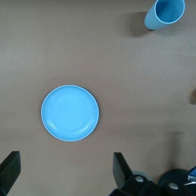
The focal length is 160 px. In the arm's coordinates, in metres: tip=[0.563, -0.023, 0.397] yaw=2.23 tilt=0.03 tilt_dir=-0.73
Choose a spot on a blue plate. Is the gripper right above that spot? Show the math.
Blue plate: at (70, 113)
Where the gripper would land: (78, 101)
Error right in the picture: about -0.030 m
Error up in the picture: about -0.042 m
Picture right, in the arm's axes = (cos(yaw), sin(yaw)) = (cos(2.23), sin(2.23)) = (-0.612, 0.790)
Picture up, in the arm's axes = (-sin(yaw), cos(yaw)) = (-0.790, -0.612)
Move = error right * picture right + error up * picture up = -0.030 * (-0.612, 0.790) + (-0.042) * (-0.790, -0.612) = (0.052, 0.002) m
New position = tip + move = (0.563, -0.023) + (0.052, 0.002) = (0.615, -0.021) m
Distance to move = sqrt(0.052^2 + 0.002^2) = 0.052 m
Lined up (within 0.02 m)? 0.052 >= 0.02, so no
